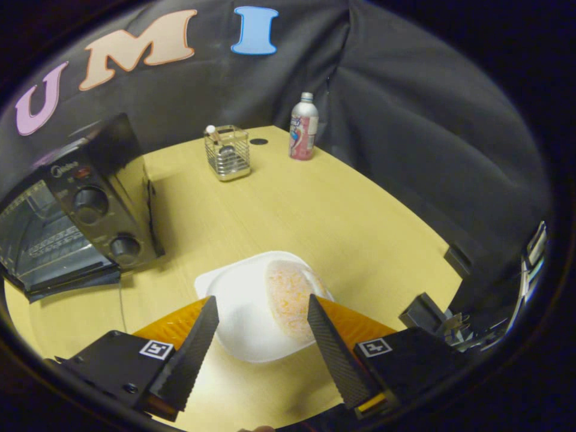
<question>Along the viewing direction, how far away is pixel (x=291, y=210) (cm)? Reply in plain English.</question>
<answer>Looks like 33.1 cm.</answer>
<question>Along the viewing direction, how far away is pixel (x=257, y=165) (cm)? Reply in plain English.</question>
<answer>Looks like 43.3 cm.</answer>
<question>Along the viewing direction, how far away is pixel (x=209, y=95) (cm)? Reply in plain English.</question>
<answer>Looks like 47.6 cm.</answer>
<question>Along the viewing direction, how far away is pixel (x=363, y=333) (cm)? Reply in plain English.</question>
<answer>Looks like 8.1 cm.</answer>
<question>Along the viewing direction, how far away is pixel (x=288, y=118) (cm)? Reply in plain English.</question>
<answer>Looks like 70.3 cm.</answer>
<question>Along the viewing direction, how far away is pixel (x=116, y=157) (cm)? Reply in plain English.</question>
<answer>Looks like 14.2 cm.</answer>
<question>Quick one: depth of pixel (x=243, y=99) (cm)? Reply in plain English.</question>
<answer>Close to 54.9 cm.</answer>
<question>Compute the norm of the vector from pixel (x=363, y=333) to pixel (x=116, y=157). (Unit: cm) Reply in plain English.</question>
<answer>Around 27.6 cm.</answer>
